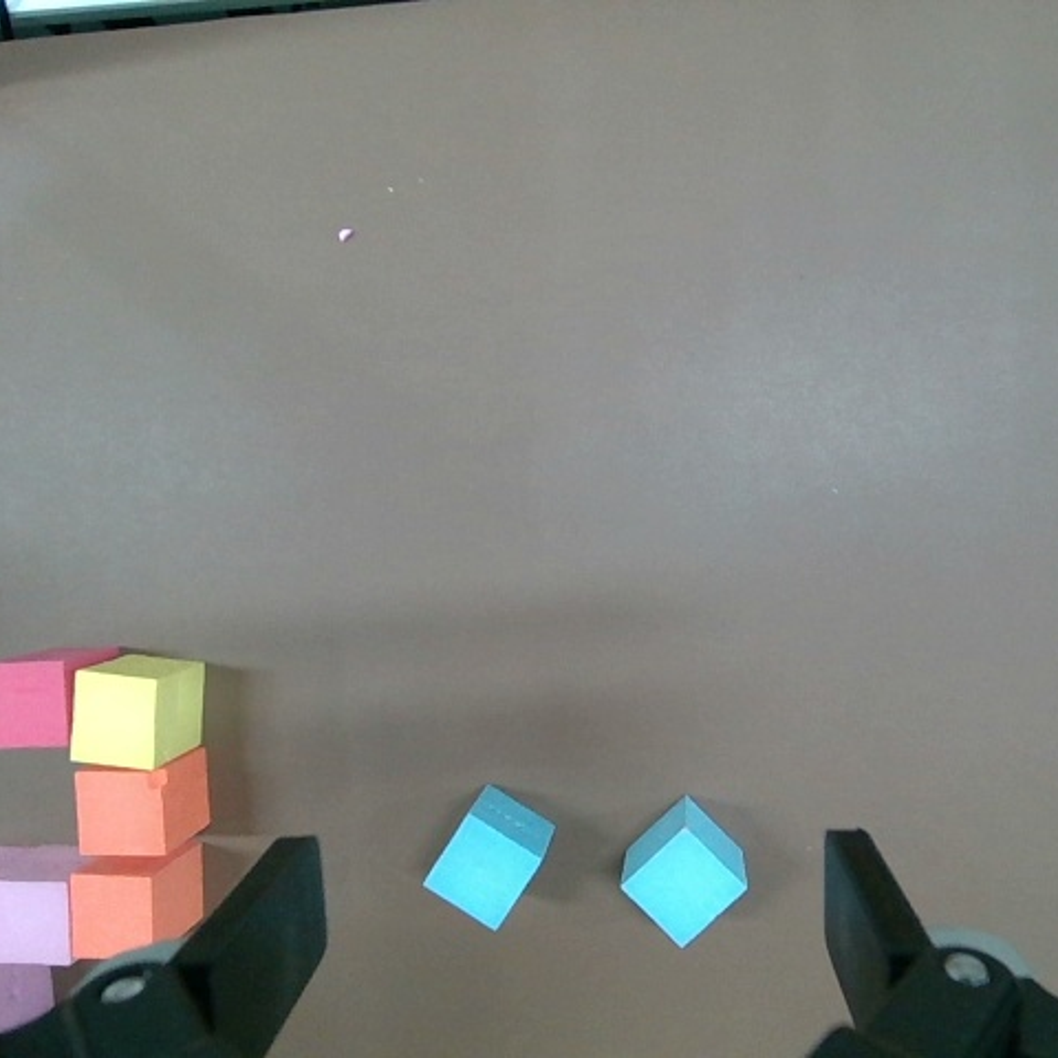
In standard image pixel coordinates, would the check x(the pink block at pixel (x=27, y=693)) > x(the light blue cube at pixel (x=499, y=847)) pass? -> no
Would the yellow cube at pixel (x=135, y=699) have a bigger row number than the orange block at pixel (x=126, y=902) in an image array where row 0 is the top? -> no
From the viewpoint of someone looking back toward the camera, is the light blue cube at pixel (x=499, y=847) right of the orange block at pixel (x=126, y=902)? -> no
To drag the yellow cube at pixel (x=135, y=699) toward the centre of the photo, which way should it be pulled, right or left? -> right
